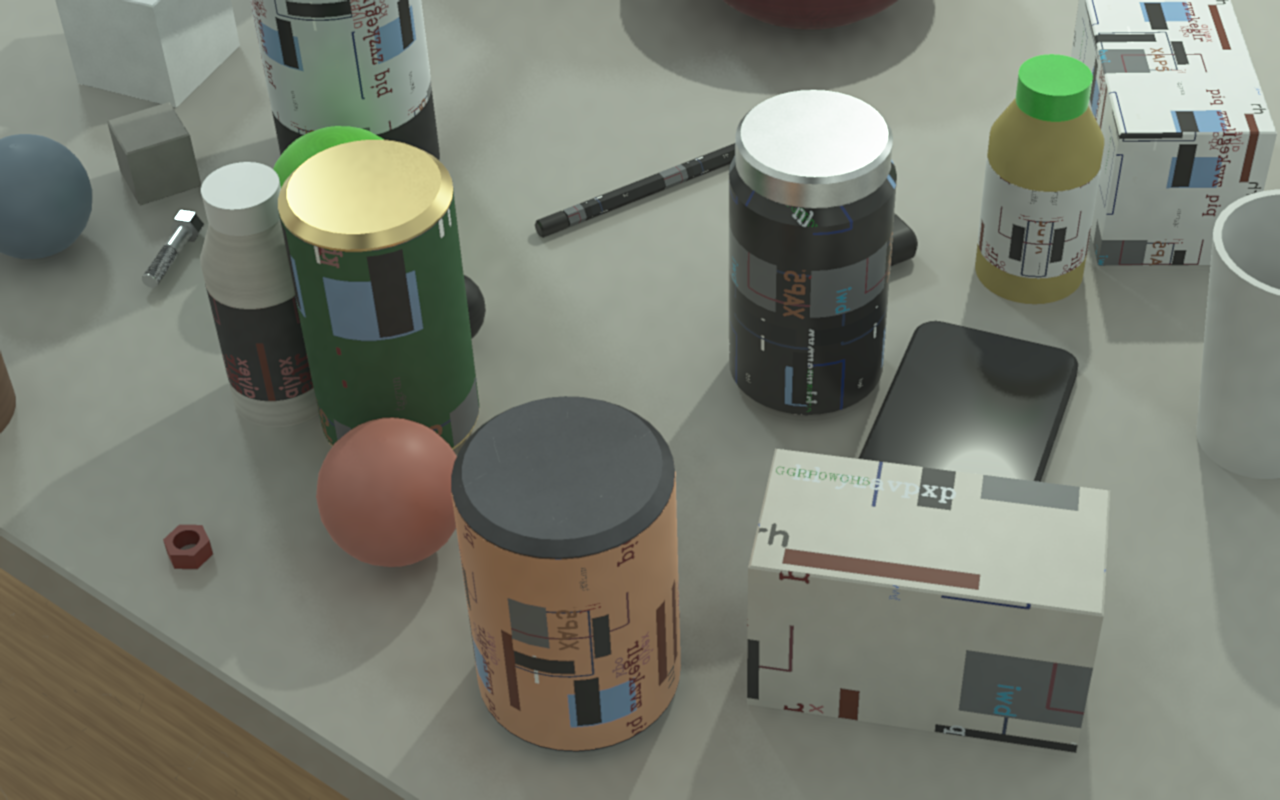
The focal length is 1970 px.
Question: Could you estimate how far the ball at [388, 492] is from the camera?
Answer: 724 mm.

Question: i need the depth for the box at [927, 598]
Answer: 649 mm.

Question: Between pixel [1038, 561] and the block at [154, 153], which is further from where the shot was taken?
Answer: The block at [154, 153].

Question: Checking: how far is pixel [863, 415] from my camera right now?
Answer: 816 mm.

